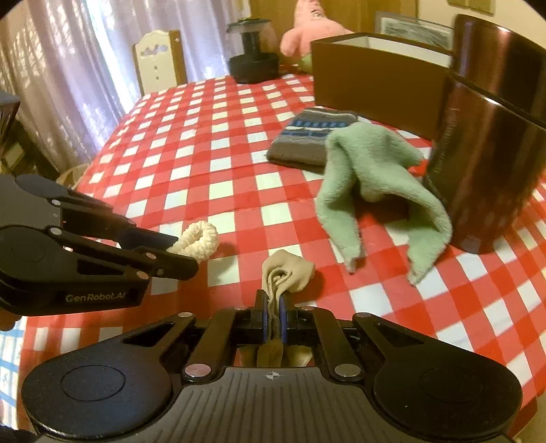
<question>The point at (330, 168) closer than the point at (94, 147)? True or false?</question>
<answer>True.</answer>
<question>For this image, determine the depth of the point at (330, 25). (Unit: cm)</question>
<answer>41.4 centimeters.</answer>
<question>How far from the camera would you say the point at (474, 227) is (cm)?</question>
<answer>16.3 centimeters.</answer>
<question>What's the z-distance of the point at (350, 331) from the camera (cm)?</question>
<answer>8.2 centimeters.</answer>
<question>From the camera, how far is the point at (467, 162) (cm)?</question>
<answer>14.0 centimeters.</answer>
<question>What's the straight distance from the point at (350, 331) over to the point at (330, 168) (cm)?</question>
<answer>14.7 centimeters.</answer>
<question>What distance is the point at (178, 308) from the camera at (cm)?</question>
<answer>19.0 centimeters.</answer>
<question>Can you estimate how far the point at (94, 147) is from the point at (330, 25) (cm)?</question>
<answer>172.4 centimeters.</answer>
